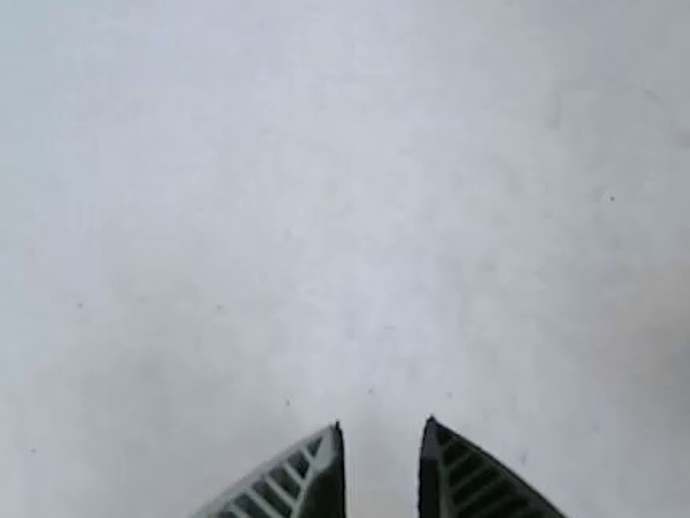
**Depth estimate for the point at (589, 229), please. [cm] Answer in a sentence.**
The camera depth at the point at (589, 229) is 19.8 cm.

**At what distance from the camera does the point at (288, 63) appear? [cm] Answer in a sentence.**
In this image, the depth of the point at (288, 63) is roughly 24.2 cm.

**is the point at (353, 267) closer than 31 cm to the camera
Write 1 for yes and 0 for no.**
1

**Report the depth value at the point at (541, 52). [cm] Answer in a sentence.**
The camera's distance to the point at (541, 52) comes out to 21.9 cm.

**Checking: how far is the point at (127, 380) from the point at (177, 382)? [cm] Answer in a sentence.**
Taking depth into account, the point at (127, 380) and the point at (177, 382) are 1.7 cm apart.

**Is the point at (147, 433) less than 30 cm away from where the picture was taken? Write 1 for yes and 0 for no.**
1

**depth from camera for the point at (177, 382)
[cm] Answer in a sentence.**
The distance between the lens and the point at (177, 382) is 21.5 cm.

